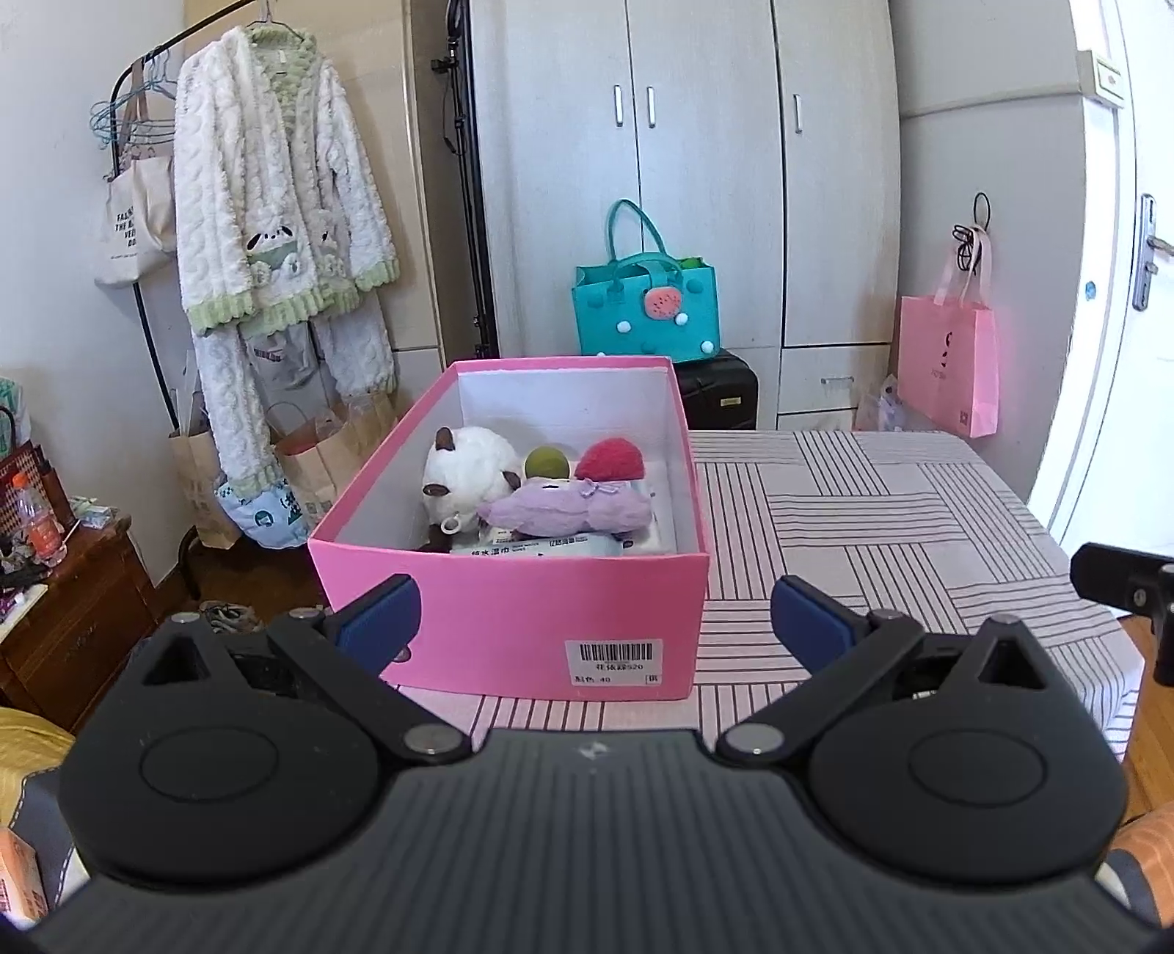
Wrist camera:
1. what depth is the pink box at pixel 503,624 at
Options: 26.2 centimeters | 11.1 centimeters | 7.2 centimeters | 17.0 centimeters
26.2 centimeters
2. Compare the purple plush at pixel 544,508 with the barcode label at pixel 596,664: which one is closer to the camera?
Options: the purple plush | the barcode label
the barcode label
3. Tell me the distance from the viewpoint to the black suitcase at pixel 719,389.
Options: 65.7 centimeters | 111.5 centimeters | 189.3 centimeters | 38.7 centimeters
111.5 centimeters
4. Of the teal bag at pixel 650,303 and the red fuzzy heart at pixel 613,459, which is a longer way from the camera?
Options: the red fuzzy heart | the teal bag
the teal bag
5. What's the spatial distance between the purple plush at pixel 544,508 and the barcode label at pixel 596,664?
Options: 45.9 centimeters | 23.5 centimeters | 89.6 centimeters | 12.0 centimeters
12.0 centimeters
